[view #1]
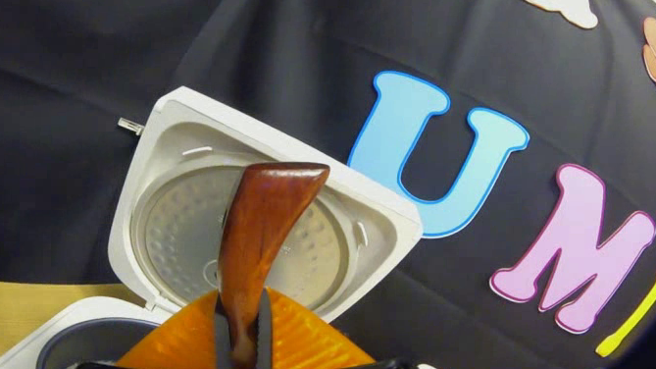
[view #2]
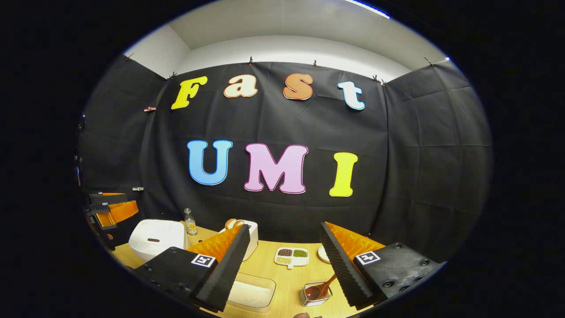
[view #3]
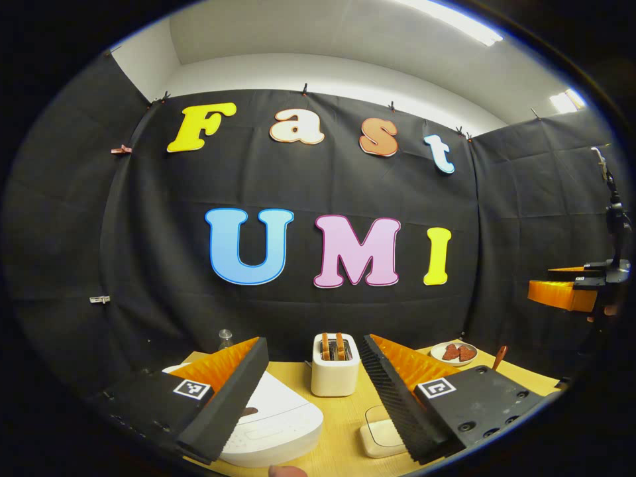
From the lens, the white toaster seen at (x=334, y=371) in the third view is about 42.5 centimetres away.
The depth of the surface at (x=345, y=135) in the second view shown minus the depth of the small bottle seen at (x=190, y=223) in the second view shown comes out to 21.6 centimetres.
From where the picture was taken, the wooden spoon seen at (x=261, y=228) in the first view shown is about 10.0 centimetres away.
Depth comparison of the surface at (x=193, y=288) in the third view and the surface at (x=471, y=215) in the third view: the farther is the surface at (x=471, y=215) in the third view.
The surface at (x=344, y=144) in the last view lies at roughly 84.6 centimetres from the camera.
